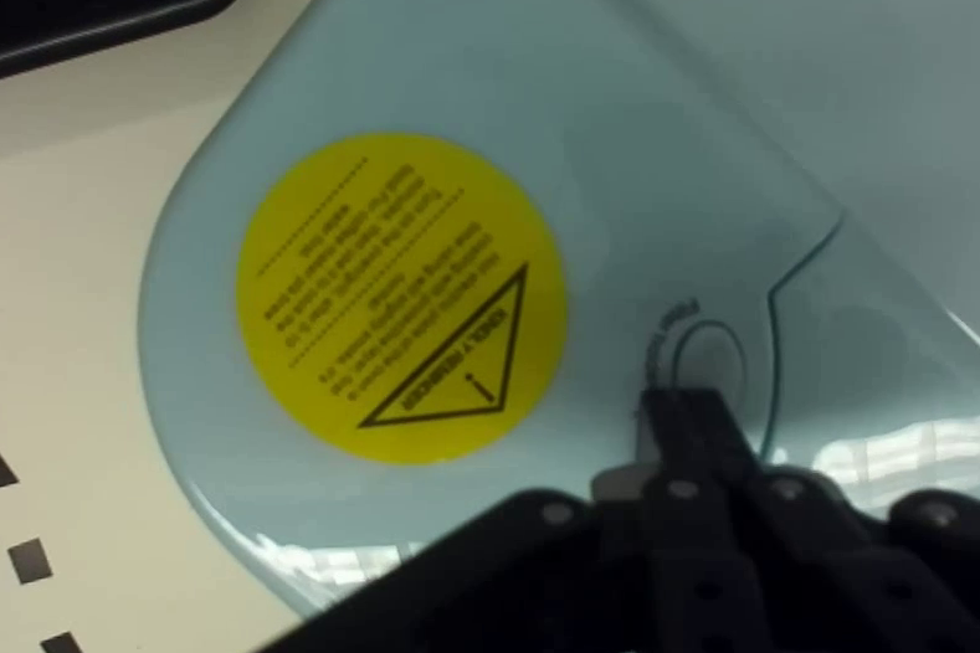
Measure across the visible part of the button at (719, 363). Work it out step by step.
Real size ≈ 1.4 cm
Endpoints: (678, 346), (744, 374)
Size in pixels = √((744 − 678)² + (374 − 346)²) = 72 px
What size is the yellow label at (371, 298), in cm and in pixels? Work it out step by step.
Real size ≈ 6.6 cm
Endpoints: (237, 298), (567, 298)
Size in pixels = 567 − 237 = 330 px
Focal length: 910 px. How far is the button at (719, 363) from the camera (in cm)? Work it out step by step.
Depth = focal length × real size / size in pixels = 910 × 1.4 / 72 = 17.7 cm
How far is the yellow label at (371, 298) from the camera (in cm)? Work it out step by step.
Depth = focal length × real size / size in pixels = 910 × 6.6 / 330 = 18.2 cm
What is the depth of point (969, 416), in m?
0.173
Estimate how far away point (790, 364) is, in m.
0.173
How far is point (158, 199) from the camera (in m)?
0.383
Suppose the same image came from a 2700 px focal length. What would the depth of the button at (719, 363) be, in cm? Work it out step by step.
Depth = focal length × real size / size in pixels = 2700 × 1.4 / 72 = 52.5 cm
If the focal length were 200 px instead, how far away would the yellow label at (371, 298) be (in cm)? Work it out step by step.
Depth = focal length × real size / size in pixels = 200 × 6.6 / 330 = 4.0 cm
